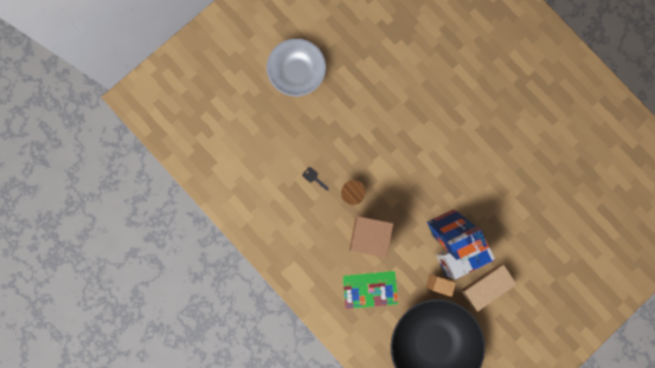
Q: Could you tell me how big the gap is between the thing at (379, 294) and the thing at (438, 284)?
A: 4.7 cm
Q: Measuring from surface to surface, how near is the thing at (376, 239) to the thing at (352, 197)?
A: 2.2 cm
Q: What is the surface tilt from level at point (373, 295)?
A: 0°
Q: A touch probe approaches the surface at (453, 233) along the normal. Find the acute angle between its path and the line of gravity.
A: 71°
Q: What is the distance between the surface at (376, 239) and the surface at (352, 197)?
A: 11.5 cm
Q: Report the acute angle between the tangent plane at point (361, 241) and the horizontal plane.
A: 0°
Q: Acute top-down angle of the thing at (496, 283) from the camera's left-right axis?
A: 33°
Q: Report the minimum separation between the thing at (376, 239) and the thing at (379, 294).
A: 2.5 cm
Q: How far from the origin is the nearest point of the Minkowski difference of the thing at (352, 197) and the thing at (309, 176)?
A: 2.0 cm
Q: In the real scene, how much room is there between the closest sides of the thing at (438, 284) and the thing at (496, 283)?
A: 2.6 cm
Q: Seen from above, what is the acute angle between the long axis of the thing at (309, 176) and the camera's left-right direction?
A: 41°
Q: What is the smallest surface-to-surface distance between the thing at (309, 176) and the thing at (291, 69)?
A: 11.6 cm
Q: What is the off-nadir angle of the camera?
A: 5°
